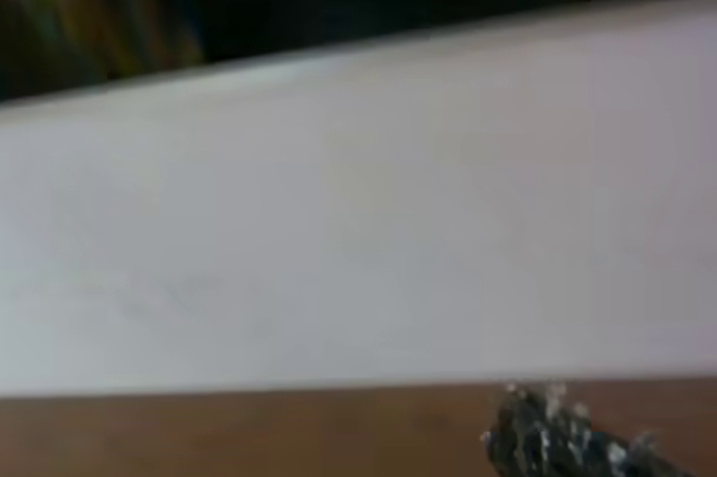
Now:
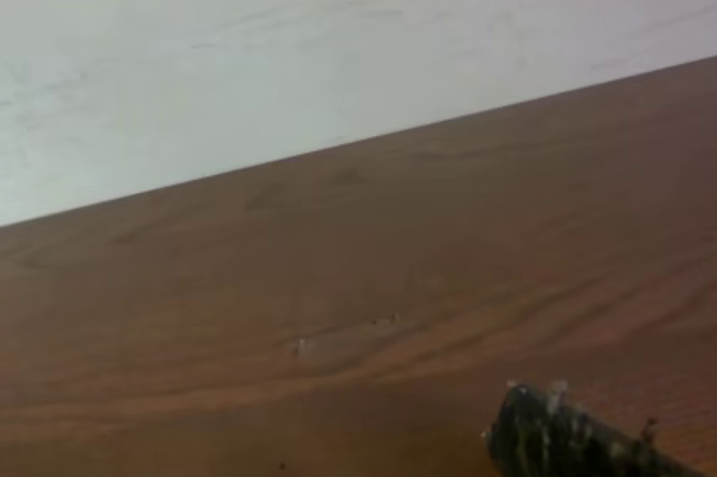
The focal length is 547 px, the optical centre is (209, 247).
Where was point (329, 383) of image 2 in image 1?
out of view
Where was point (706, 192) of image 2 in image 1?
out of view
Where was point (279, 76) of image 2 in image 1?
[371, 306]
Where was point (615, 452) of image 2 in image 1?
on the gripper
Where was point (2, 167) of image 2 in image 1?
[104, 339]
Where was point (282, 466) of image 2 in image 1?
out of view
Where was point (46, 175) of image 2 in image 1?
[141, 354]
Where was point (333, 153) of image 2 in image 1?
[415, 387]
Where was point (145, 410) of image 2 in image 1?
out of view
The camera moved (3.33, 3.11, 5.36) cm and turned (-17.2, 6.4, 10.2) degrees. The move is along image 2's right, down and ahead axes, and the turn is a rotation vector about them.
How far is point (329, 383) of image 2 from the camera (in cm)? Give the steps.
Same point in image 1: out of view, so can't triangulate
Estimated depth ≈ 31.6 cm
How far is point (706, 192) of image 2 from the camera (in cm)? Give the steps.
Same point in image 1: out of view, so can't triangulate
Estimated depth ≈ 36.5 cm
